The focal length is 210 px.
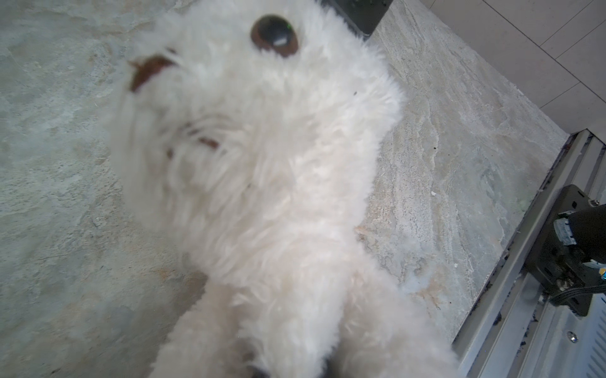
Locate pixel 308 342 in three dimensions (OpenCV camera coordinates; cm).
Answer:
(0.1, 4.2, 5.9)

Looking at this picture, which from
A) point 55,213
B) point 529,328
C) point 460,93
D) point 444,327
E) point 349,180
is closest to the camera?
point 349,180

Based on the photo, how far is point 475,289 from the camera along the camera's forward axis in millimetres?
236

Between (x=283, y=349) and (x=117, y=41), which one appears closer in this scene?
(x=283, y=349)

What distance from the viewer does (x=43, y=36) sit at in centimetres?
22.1

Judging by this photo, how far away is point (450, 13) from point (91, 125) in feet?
2.425

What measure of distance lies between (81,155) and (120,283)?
116mm

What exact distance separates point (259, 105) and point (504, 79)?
2.039 ft

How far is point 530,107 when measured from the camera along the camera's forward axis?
0.454 meters

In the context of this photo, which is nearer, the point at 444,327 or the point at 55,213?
the point at 55,213

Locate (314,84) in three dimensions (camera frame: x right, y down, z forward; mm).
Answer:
(3, -31, 71)

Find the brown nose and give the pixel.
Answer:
(147, 71)

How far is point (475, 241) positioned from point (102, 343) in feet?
1.224

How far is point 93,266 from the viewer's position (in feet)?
0.488

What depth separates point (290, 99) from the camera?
0.218 feet

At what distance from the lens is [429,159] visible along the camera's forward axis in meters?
0.305

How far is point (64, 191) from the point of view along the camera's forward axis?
0.164 metres

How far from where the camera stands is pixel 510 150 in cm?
37.1
